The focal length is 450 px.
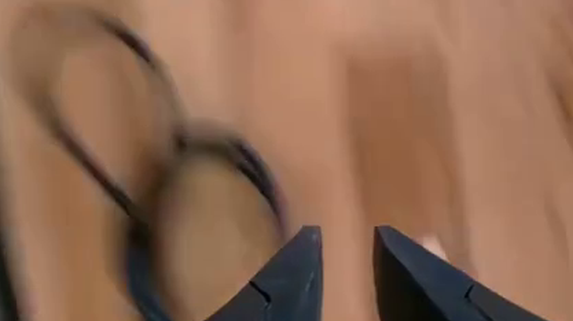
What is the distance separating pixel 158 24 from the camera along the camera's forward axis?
0.651ft

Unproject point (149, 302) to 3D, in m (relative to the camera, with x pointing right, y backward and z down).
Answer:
(-0.064, -0.210, 0.066)

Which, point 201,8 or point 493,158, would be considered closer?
point 493,158

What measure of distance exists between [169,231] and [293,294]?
0.154 metres

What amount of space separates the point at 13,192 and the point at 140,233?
0.266 feet

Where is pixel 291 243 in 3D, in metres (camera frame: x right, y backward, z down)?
(0.001, -0.093, 0.017)

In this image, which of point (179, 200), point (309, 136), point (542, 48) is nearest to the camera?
point (542, 48)

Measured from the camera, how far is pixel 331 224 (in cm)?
18.7

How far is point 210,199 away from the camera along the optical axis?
204 millimetres

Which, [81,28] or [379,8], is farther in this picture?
[81,28]

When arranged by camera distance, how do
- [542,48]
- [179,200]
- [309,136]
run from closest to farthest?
[542,48] → [309,136] → [179,200]

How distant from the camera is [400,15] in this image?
0.167 m

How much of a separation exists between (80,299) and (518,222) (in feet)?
0.708

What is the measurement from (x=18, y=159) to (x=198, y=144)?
10.6 cm

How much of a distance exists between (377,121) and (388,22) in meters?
0.038

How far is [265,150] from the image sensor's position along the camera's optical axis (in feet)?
0.629

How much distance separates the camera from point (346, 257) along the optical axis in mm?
188

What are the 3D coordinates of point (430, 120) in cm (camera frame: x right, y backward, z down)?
(5.6, -16.9, -1.6)

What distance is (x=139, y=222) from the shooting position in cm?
21.5

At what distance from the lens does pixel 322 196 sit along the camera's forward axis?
0.187 m

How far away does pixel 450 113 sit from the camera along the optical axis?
166 millimetres

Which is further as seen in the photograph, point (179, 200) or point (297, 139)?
point (179, 200)

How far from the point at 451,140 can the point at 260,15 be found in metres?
0.091
